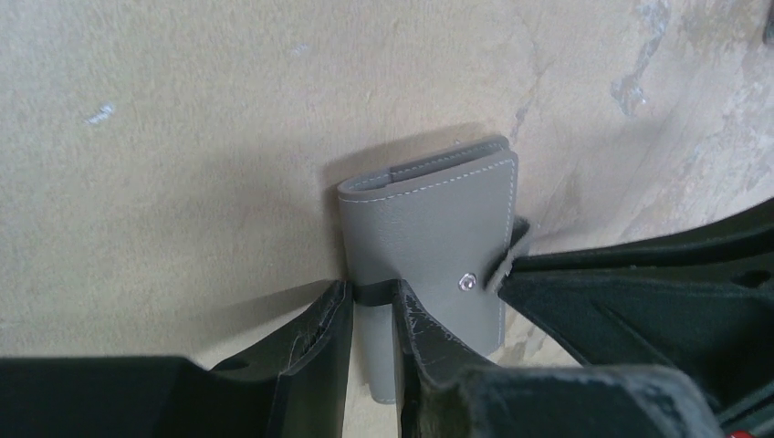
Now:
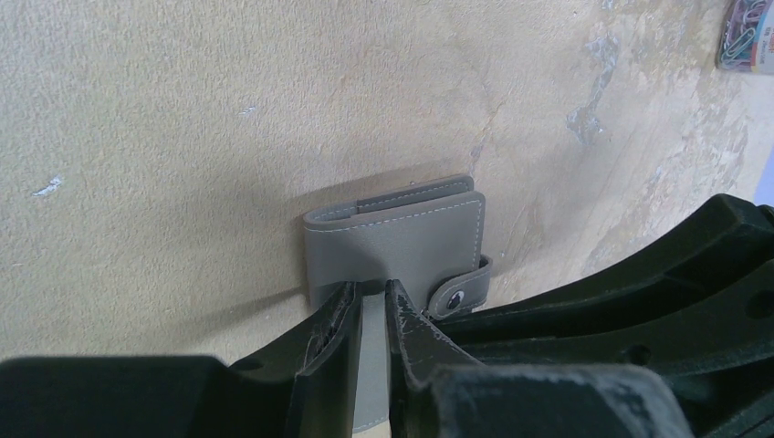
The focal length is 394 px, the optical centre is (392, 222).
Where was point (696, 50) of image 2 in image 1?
[746, 22]
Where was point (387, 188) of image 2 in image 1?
[432, 145]
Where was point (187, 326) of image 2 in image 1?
[228, 275]
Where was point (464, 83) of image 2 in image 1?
[514, 38]
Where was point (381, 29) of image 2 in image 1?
out of view
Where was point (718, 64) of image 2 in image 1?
[766, 39]
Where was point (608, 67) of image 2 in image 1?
[656, 34]
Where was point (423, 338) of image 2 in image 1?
on the gripper
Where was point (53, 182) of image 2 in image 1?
[104, 110]
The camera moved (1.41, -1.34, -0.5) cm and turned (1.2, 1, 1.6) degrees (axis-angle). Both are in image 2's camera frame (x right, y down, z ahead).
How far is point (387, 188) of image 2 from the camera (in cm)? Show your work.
Same point in image 1: (432, 145)
Lens distortion: small
Without the rotation = (432, 145) rotated by (-1.2, -1, -1.6) degrees = (423, 153)
Shift in x = 423 − 387 = 36 px
Pixels from centre = 423 − 392 = 31 px
Depth = (focal length × move right − pixels from centre × move ahead) / shift = (394 × 1.41 − 31 × (-0.5)) / 36 = (555.54 − (-15.5)) / 36 = 571.04 / 36 = 15.9 cm
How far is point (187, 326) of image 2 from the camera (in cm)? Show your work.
Same point in image 1: (228, 275)
Lens distortion: small
Without the rotation = (228, 275) rotated by (-1.2, -1, -1.6) degrees = (221, 289)
Shift in y = 289 − 326 = -37 px
Pixels from centre = 289 − 222 = 67 px
Depth = (focal length × move down − pixels from centre × move ahead) / shift = (394 × (-1.34) − 67 × (-0.5)) / (-37) = (-527.96 − (-33.5)) / (-37) = -494.46 / (-37) = 13.4 cm
